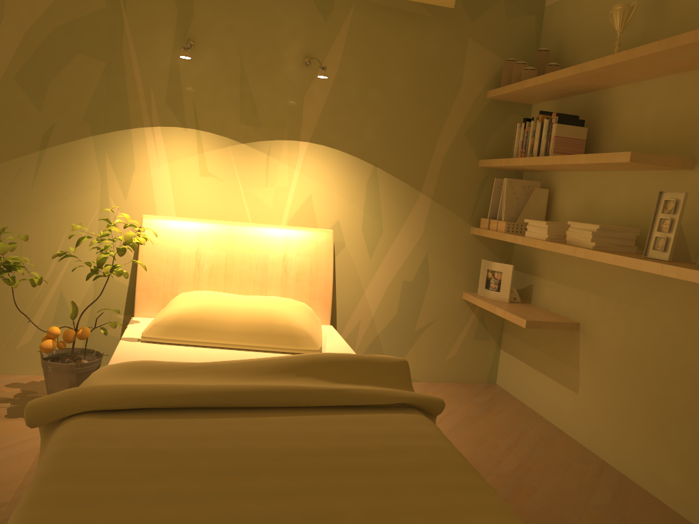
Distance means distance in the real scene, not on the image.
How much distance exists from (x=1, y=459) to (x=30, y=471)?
16cm

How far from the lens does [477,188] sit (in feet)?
11.9

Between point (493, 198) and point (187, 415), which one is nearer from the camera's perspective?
point (187, 415)

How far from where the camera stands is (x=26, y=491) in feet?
4.39

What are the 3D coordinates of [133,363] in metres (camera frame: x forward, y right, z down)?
(2.11, -0.75, 0.35)

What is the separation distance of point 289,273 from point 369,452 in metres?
1.72

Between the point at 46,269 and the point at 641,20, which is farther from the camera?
the point at 46,269

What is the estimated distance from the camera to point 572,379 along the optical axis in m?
3.08

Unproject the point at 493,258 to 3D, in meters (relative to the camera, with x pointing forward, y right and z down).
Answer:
(3.71, 0.88, -0.02)

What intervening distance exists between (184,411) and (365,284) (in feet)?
6.07

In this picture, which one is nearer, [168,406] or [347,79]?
[168,406]

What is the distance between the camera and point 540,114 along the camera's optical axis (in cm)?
311

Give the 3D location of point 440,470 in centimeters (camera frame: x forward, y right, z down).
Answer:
(158, 24, 54)

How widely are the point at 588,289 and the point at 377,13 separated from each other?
6.10 ft

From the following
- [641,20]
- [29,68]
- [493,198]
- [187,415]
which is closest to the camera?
[187,415]

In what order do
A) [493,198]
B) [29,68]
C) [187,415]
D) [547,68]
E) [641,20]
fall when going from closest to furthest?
[187,415]
[641,20]
[29,68]
[547,68]
[493,198]

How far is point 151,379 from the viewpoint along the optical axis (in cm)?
206

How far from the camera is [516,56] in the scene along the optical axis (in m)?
3.57

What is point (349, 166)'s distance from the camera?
135 inches

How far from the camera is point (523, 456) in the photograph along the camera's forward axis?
108 inches

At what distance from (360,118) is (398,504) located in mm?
2434

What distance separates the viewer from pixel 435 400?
2.02m

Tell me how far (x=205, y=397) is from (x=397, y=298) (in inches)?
76.6
